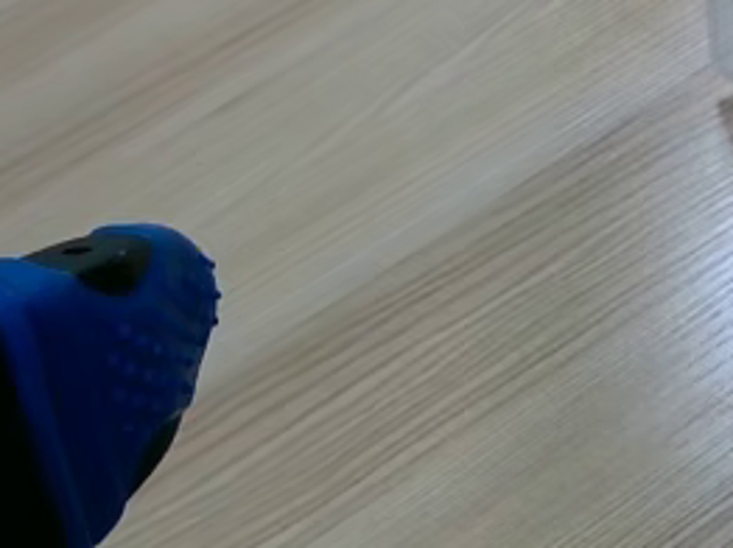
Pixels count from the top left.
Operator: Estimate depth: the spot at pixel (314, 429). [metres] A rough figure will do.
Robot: 0.37 metres.
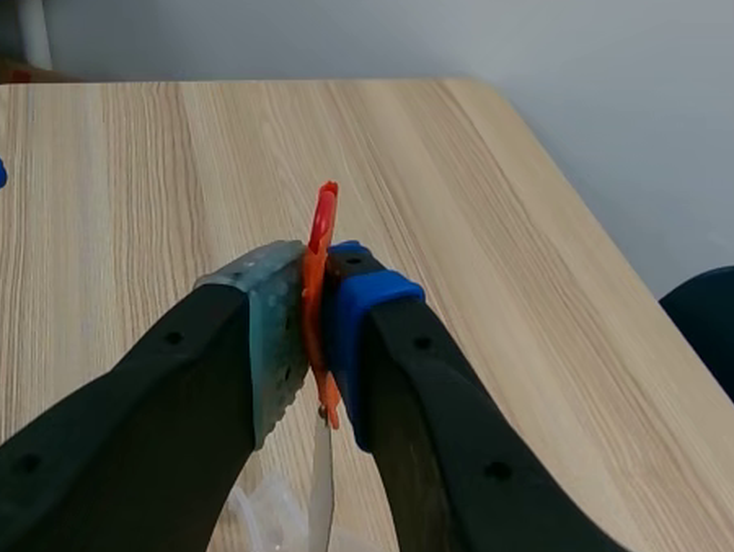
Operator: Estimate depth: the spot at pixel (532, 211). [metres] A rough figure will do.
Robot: 0.65 metres.
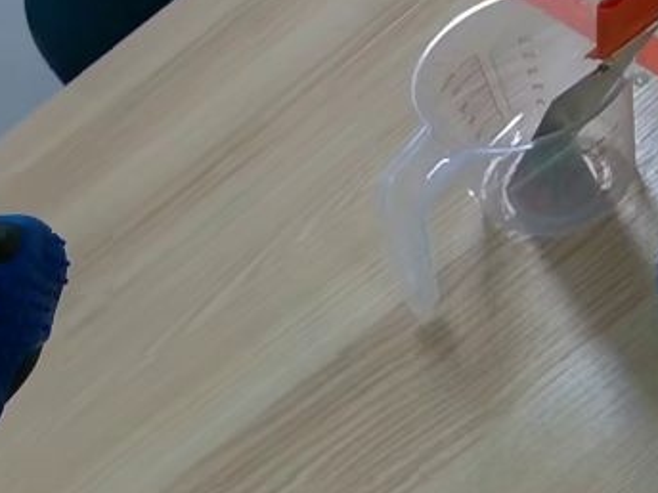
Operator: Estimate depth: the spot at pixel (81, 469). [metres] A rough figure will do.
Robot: 0.40 metres.
